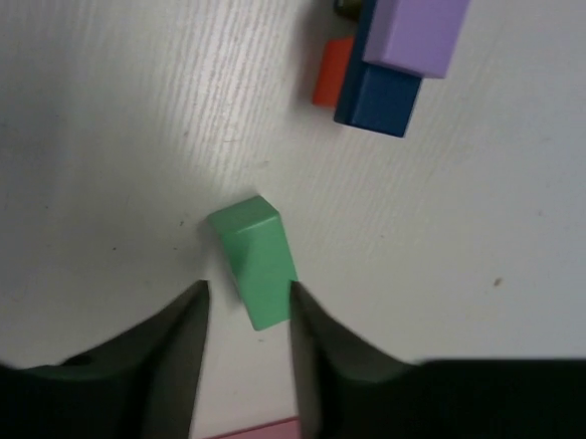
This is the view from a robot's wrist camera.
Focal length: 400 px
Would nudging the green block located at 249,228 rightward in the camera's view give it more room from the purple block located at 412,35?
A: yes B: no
B: no
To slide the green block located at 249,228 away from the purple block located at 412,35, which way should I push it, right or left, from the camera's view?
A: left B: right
A: left
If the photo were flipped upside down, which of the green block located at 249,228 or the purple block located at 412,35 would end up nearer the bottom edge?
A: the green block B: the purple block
B: the purple block
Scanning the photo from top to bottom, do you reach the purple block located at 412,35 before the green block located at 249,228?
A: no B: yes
B: yes
